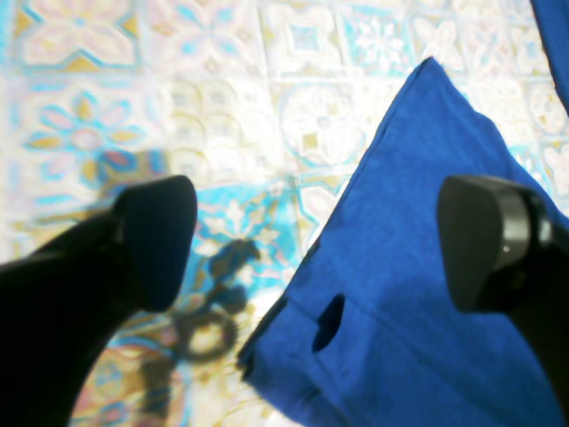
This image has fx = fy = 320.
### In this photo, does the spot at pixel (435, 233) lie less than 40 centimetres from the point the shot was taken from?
Yep

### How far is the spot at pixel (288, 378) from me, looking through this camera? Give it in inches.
The camera is 9.3 inches from the spot at pixel (288, 378).

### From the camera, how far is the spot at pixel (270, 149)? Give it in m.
Maybe 0.276 metres.

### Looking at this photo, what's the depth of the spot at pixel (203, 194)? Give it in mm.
Its depth is about 254 millimetres.

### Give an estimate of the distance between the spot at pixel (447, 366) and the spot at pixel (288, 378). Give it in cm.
Roughly 15.5 centimetres in a straight line.

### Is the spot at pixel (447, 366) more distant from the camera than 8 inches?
Yep

